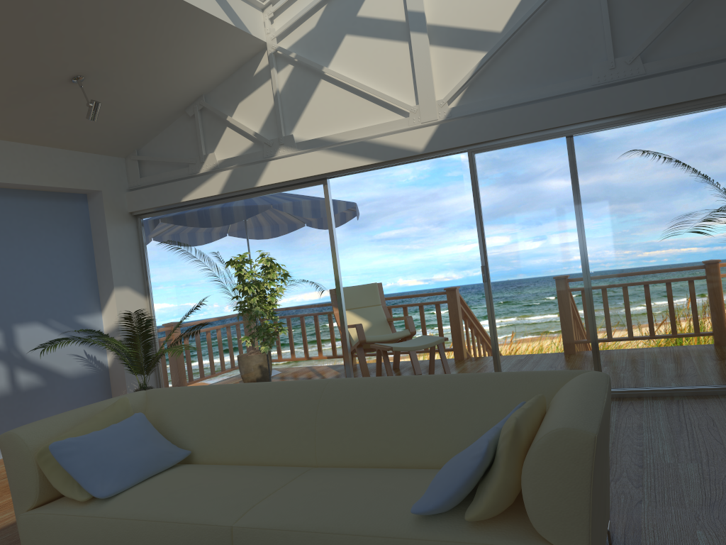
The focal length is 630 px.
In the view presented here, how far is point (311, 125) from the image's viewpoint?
18.0 feet

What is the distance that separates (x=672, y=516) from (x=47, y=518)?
8.27ft

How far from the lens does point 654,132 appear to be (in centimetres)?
437

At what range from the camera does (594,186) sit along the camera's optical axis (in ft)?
14.9

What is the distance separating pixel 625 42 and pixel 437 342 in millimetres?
2898

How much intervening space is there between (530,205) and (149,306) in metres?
3.89

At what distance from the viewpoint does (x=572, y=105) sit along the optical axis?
4517 millimetres

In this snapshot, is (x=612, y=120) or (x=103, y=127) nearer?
(x=612, y=120)

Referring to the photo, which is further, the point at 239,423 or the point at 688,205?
the point at 688,205

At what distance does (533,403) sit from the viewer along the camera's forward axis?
6.82 ft

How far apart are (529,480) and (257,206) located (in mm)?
4457

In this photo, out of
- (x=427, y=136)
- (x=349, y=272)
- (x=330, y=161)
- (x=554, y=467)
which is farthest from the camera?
(x=349, y=272)

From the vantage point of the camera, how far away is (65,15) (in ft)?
13.7

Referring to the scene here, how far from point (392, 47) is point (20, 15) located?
2688 millimetres

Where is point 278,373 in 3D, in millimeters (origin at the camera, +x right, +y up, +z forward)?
(-783, -933, 5808)

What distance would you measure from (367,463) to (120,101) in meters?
4.14

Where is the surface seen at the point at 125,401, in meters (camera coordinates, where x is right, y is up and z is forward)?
(-1.16, -0.63, 3.07)

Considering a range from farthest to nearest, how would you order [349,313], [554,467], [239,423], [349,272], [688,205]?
[349,272]
[349,313]
[688,205]
[239,423]
[554,467]

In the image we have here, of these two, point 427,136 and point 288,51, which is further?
point 288,51

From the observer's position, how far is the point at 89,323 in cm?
596

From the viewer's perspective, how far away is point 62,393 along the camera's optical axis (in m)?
5.61

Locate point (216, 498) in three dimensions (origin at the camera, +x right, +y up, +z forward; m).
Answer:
(-0.55, -0.85, 2.37)

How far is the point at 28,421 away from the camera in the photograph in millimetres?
5272
